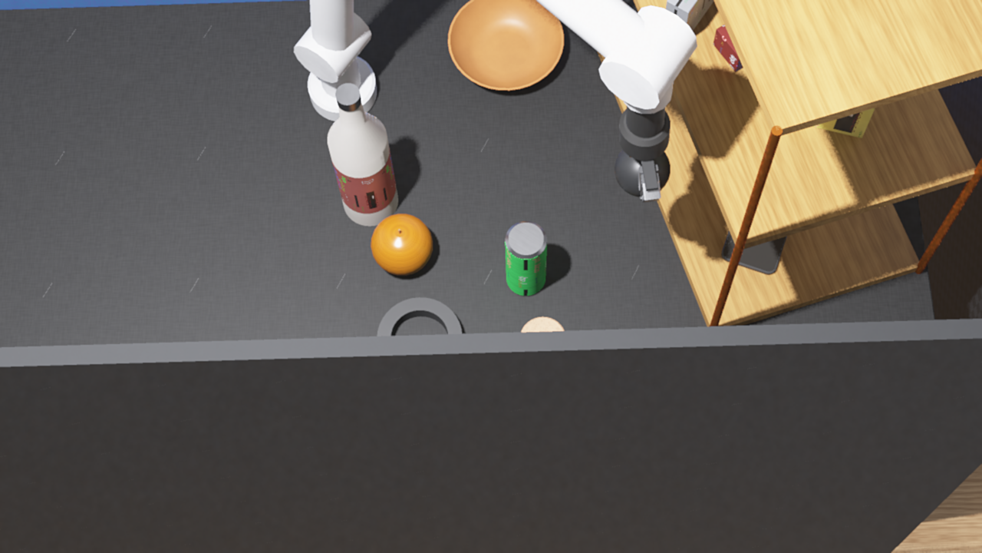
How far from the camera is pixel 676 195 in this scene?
6.924 feet

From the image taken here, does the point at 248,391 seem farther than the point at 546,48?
No

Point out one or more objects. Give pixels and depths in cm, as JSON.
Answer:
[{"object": "bottle", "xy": [361, 160], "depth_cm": 194.3}]

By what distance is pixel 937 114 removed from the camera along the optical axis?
1.833 metres

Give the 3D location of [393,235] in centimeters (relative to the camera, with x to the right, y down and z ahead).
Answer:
(-12.9, -5.4, 203.1)

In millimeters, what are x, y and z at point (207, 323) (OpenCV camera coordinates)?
(-380, 63, 2069)

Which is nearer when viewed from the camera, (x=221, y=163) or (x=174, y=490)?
(x=174, y=490)

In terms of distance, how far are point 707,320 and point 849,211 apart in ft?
1.031

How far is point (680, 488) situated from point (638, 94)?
60.5 cm

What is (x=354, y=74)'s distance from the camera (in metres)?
2.121

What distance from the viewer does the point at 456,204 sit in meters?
2.129

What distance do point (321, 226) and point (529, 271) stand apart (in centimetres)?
31.7

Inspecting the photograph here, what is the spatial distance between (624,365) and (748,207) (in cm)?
26.3

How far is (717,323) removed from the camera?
6.542 feet

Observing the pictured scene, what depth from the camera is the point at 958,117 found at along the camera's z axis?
2.315 m

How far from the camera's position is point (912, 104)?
1839 millimetres

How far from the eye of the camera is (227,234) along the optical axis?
2119mm

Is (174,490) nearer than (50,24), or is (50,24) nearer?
(174,490)
